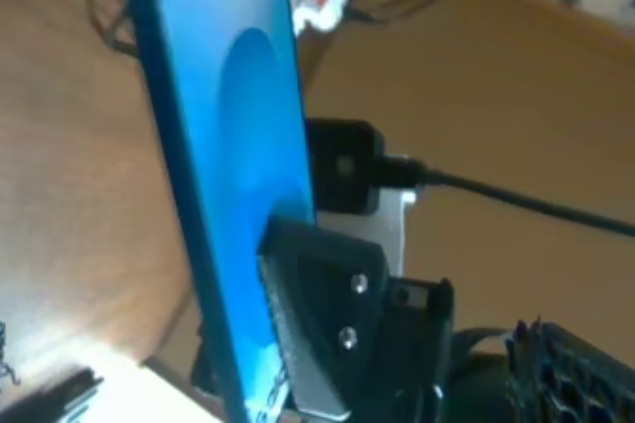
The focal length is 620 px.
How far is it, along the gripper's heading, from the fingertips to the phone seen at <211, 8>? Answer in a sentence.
The phone seen at <211, 8> lies ahead of the gripper tips, along the gripper axis, by 2.8 in.
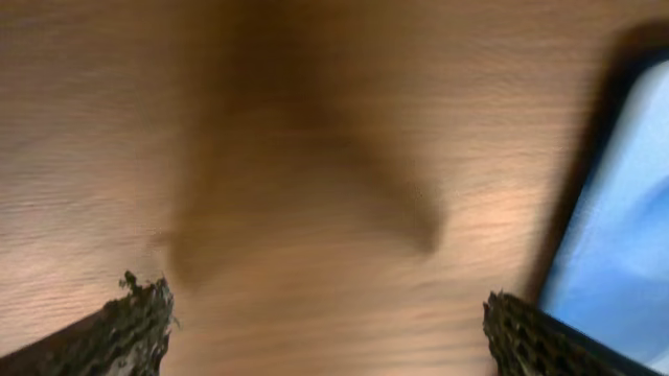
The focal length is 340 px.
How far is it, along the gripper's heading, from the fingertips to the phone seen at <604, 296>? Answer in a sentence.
The phone seen at <604, 296> lies ahead of the gripper tips, along the gripper axis, by 0.9 in.
